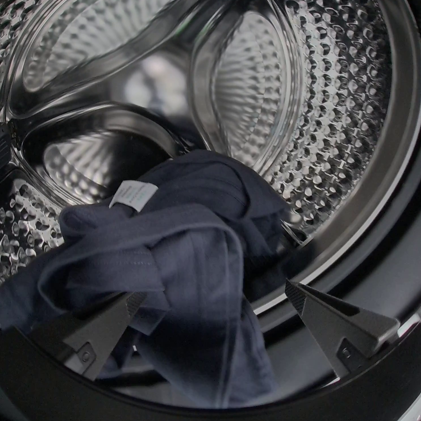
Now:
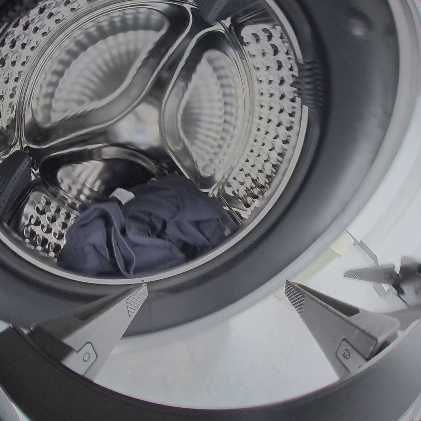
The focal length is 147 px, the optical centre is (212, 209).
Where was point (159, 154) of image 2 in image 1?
[182, 126]
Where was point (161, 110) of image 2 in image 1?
[191, 64]
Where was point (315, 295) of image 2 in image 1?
on the gripper
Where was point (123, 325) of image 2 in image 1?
on the gripper
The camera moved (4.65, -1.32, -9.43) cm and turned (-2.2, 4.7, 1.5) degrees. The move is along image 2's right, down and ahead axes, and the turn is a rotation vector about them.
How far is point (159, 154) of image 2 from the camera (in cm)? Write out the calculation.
Match in image 1: (182, 126)
Lens distortion: too large to triangulate
Depth ≈ 27.7 cm
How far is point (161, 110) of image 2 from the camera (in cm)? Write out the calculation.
Match in image 1: (191, 64)
Lens distortion: too large to triangulate
Depth ≈ 22.0 cm
